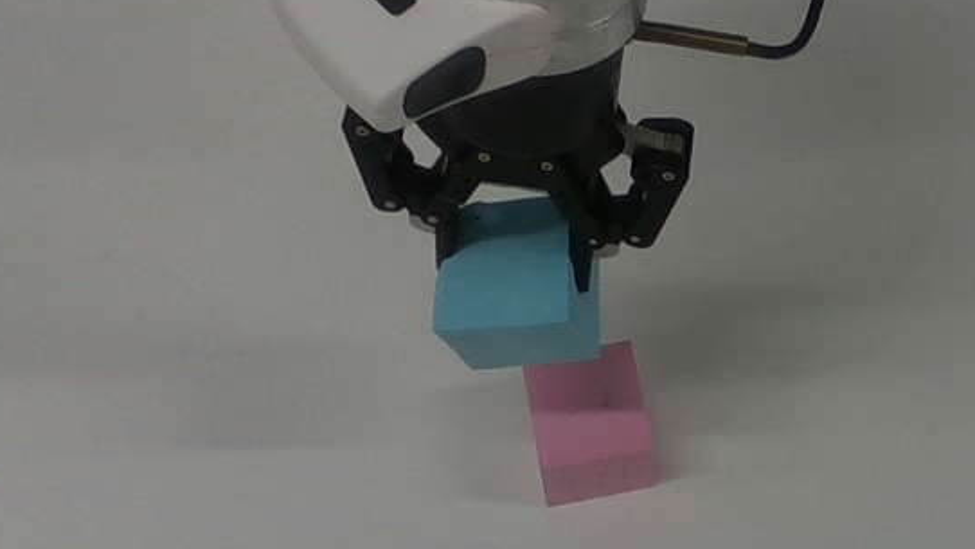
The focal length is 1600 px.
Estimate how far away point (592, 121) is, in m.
0.603
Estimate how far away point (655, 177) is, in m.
0.646
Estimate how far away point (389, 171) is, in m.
0.659
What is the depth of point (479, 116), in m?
0.586
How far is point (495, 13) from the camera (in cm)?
51.7
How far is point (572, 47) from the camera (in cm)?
54.8
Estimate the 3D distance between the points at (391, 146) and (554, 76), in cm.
11.7
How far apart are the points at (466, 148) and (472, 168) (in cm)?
0.9
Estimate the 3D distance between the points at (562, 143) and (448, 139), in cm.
6.2
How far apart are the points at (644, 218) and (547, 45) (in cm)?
13.8
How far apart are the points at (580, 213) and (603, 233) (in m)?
0.023
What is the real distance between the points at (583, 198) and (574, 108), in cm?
7.7
